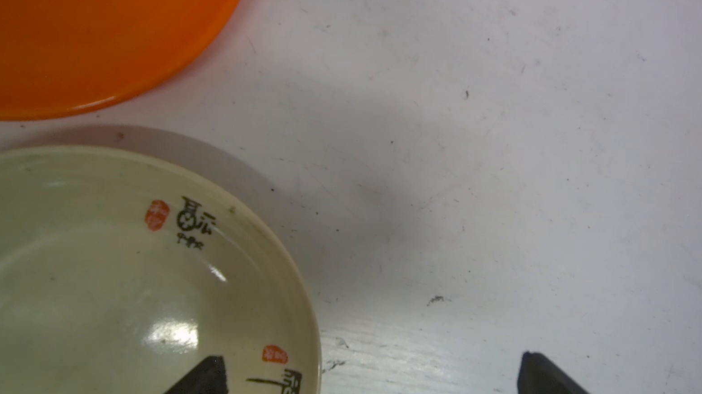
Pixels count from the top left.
If the picture stays fixed, which way must the frame move to put the orange plate at (81, 17) in the centre, left or right? Return JSON. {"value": "left"}
If something struck the cream plate at (117, 274) on its left as seen in the photo, would the cream plate at (117, 274) move toward the edge or the middle of the frame? Return JSON. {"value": "the middle"}
